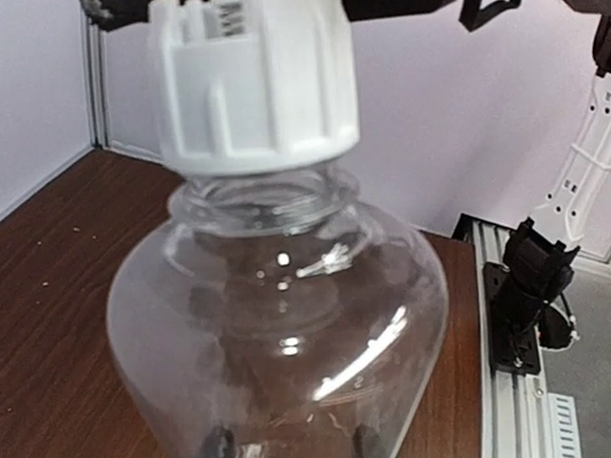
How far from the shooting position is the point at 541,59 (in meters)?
0.554

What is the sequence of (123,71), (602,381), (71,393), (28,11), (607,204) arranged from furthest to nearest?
(123,71) > (607,204) > (28,11) > (602,381) > (71,393)

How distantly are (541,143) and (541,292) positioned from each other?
0.277m

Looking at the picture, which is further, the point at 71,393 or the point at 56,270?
the point at 56,270

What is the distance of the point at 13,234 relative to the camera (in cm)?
54.6

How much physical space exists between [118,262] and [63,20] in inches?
17.14

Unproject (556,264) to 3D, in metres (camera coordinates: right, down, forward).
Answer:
(0.280, 0.041, 0.436)

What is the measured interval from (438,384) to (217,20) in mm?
484

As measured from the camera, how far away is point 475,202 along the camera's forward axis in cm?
71.0

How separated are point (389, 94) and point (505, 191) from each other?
255 millimetres

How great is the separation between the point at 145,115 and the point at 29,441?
1.965ft

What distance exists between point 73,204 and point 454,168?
0.610m

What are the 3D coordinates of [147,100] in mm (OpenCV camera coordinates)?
(-288, -234, 743)

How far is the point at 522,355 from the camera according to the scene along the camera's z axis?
19.24 inches

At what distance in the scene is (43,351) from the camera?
41.2 centimetres

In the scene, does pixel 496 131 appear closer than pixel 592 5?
No

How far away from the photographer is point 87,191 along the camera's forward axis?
656 millimetres

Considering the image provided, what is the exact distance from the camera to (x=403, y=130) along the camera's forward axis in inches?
26.39

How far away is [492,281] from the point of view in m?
0.599

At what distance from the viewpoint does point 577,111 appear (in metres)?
0.580

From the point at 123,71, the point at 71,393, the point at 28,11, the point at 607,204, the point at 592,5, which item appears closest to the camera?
the point at 592,5

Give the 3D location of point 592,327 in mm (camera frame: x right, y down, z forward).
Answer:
(425, 148, 550)
